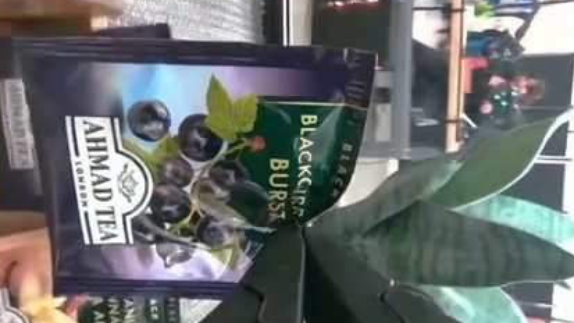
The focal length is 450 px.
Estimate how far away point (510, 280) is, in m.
0.216
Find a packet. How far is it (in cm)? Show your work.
Location: (198, 132)
Edge pixels: (40, 164), (350, 173)
Size in pixels = √((350 - 40)² + (173 - 164)²) = 310 px
True size ≈ 7.3 cm
Depth = focal length × true size / size in pixels = 450 × 7.3 / 310 = 10.6 cm
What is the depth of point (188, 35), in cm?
29.4
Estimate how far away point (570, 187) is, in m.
3.157
